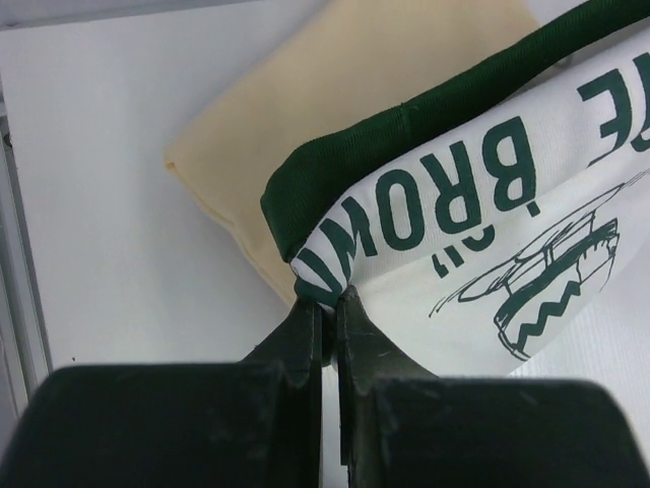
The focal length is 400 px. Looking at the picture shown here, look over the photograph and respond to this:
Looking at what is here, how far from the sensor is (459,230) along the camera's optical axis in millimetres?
131

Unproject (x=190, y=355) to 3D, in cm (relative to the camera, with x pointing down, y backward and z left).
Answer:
(8.4, -29.8, 10.6)

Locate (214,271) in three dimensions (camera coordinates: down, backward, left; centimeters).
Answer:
(2.1, -30.1, 8.8)

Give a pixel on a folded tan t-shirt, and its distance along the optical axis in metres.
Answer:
(336, 112), 0.256 metres

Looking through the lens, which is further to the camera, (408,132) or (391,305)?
(391,305)

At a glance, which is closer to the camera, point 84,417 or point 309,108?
point 84,417

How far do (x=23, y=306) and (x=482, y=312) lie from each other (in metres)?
0.330

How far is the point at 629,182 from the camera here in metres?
0.169

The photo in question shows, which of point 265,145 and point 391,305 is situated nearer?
point 391,305

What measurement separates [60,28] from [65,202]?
131 mm

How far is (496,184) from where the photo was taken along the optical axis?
125 millimetres

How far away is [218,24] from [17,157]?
0.591 ft

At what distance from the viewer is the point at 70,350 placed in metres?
0.291

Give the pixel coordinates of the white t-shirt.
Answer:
(489, 233)

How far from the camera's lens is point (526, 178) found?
12.5 centimetres

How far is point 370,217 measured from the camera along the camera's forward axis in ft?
0.408

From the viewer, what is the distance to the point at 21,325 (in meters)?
0.304

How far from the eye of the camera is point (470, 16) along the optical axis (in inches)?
10.29
